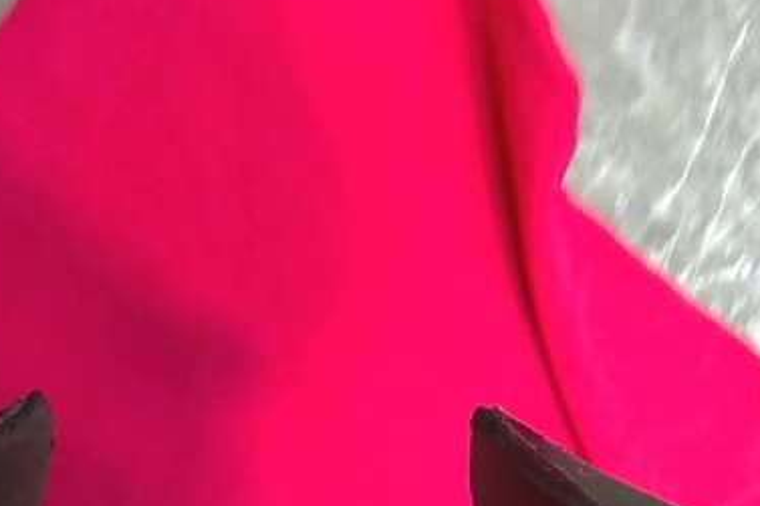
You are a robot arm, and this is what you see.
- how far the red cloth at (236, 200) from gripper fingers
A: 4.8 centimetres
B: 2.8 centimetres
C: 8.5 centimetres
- C
